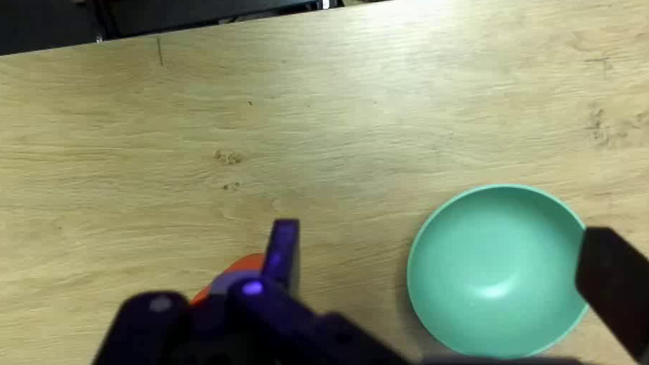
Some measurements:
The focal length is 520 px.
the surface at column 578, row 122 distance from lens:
468 millimetres
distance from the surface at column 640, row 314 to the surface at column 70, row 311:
533 millimetres
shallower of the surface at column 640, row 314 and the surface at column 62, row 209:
the surface at column 640, row 314
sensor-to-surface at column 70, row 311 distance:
530 millimetres
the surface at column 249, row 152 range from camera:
491 millimetres
